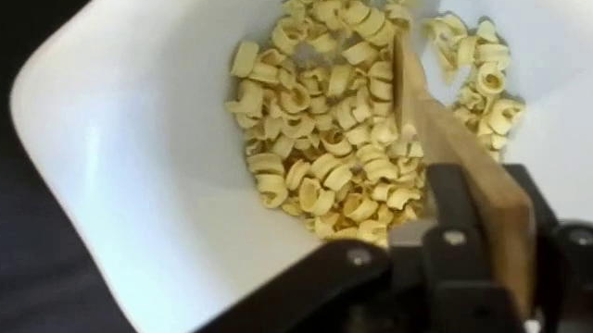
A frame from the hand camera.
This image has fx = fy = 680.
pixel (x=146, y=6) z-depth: 26.1 centimeters
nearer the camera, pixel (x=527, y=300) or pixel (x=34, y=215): pixel (x=527, y=300)
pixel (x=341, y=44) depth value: 40.4 centimeters
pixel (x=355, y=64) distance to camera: 40.5 centimeters
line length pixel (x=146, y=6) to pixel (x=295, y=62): 15.6 centimeters
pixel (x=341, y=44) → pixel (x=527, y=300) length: 28.9 centimeters
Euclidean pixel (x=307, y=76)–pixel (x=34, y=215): 19.0 centimeters
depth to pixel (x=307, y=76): 40.1 centimeters
